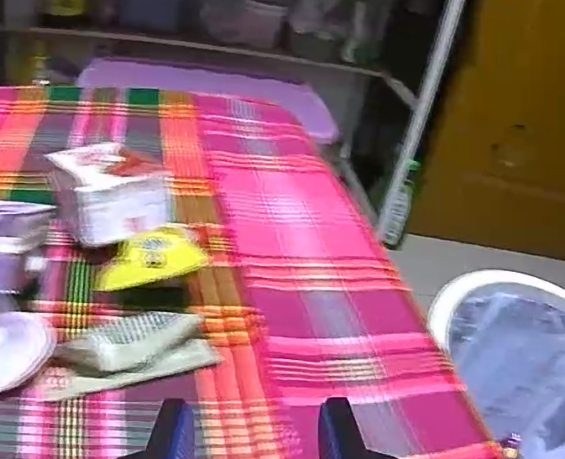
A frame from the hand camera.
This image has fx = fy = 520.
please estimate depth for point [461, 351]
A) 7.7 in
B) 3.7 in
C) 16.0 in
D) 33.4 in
C

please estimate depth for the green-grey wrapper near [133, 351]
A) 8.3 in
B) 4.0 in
A

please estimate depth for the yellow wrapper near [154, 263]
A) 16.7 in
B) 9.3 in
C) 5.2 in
B

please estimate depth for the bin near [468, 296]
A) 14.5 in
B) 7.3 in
A

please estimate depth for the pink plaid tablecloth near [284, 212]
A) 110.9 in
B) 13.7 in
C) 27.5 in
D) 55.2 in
B

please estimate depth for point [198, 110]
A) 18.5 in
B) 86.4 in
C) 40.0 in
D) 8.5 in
A

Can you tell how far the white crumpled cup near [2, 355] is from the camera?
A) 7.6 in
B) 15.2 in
A

